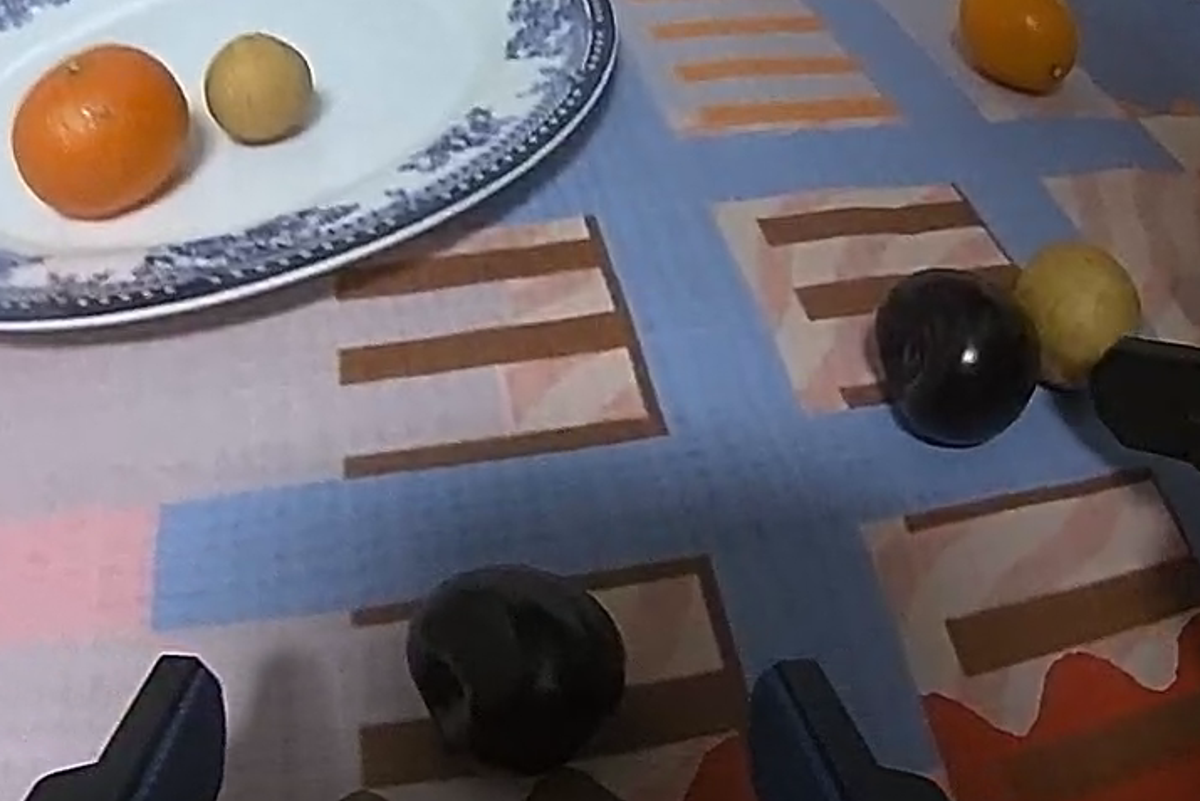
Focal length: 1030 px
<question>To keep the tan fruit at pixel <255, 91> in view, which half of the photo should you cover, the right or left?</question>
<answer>Right.</answer>
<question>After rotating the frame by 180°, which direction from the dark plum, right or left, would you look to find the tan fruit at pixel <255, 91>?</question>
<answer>Right.</answer>
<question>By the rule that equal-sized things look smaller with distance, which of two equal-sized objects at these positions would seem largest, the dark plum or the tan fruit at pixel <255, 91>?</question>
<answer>The dark plum.</answer>
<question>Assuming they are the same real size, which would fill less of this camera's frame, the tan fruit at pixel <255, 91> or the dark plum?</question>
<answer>The tan fruit.</answer>
